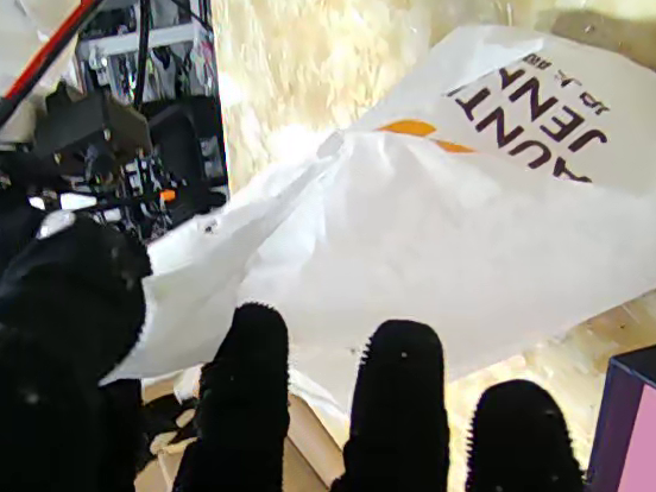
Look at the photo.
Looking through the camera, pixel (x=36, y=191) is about 29.0 centimetres away.
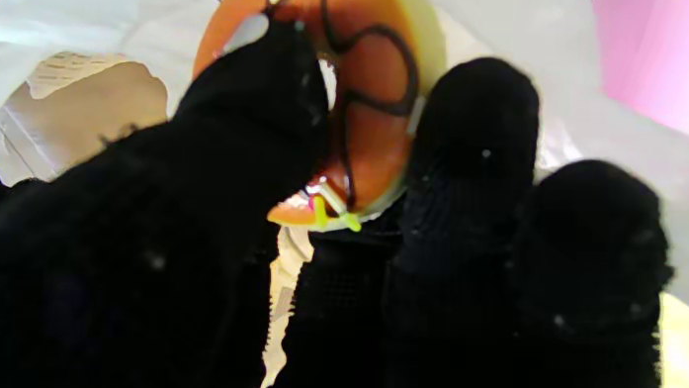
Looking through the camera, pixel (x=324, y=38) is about 12.1 centimetres away.
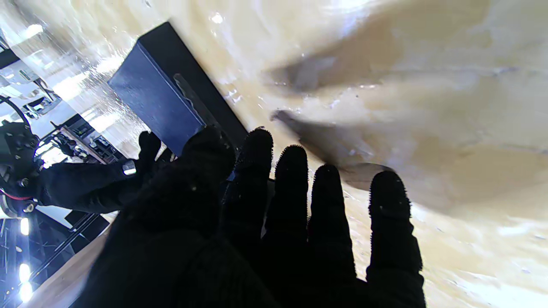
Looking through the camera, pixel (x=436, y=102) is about 8.9 centimetres away.
